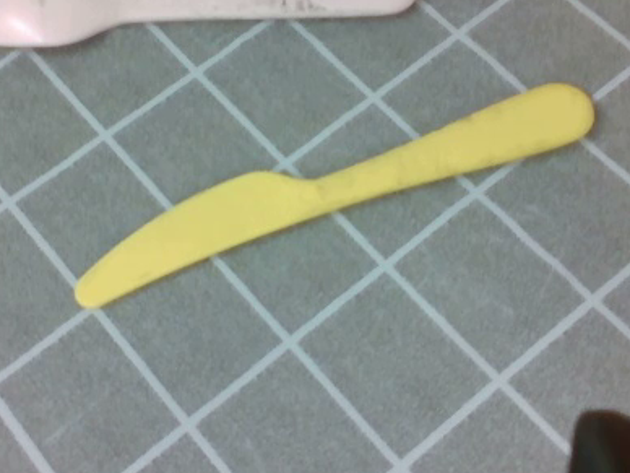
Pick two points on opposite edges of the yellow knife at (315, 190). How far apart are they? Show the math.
Real size ≈ 17.3 cm
Opposite edges: (90, 268), (589, 96)
Size in the image = sqrt((589 - 90)^2 + (268 - 96)^2) = 528 px
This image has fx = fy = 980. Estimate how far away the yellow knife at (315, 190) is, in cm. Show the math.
Depth = focal length * real size / size in the image = 980 * 17.3 / 528 = 32.1 cm
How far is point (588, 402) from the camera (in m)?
0.290
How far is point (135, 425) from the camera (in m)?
0.295
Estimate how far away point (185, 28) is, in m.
0.357
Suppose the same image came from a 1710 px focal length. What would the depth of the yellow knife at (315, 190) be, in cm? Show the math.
Depth = focal length * real size / size in the image = 1710 * 17.3 / 528 = 56.0 cm
